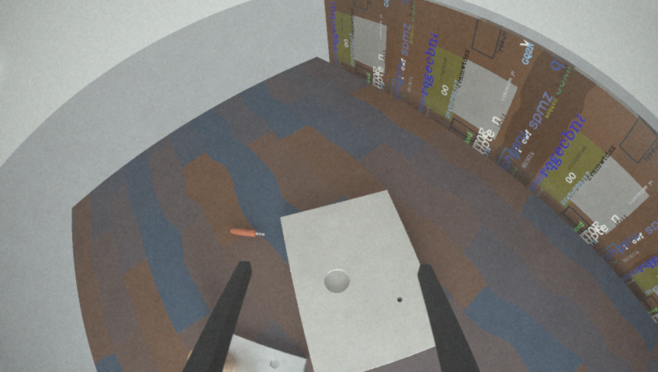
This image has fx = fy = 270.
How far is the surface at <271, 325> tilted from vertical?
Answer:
Roughly 90°
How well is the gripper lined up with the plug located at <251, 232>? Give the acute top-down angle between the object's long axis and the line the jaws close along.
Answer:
Roughly 5°
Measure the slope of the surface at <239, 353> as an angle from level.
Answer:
Roughly 0°
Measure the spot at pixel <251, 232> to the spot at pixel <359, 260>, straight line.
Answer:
Roughly 0.146 m
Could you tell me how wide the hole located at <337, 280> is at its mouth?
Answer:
Roughly 0.029 m
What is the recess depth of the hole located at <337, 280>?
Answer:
Roughly 0.005 m
